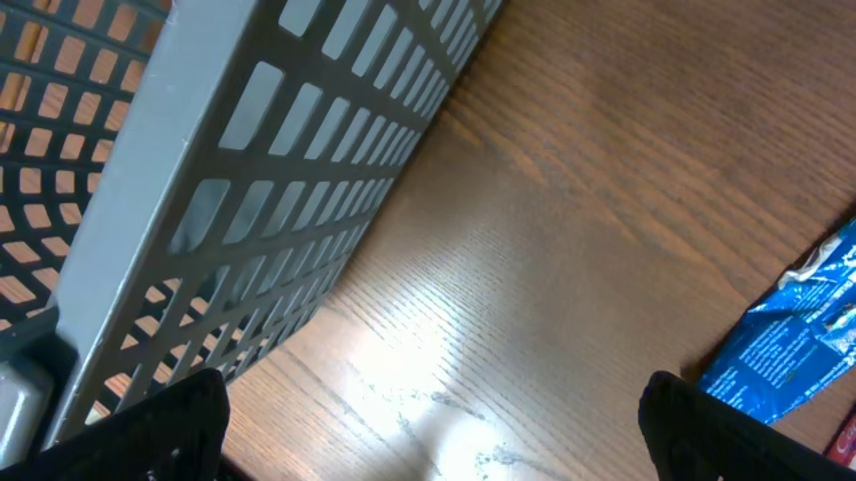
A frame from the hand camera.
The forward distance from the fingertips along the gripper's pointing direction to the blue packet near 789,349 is 0.147m.
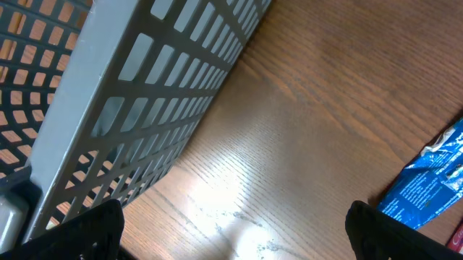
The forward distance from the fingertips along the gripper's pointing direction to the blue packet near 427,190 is 0.145m.
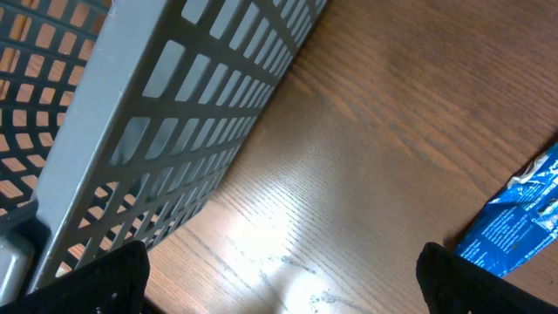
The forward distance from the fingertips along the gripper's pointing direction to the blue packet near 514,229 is 0.145m.
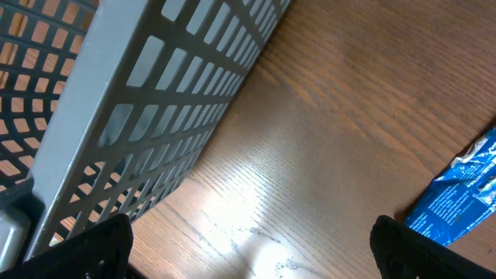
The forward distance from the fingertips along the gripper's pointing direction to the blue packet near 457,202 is 0.146m.
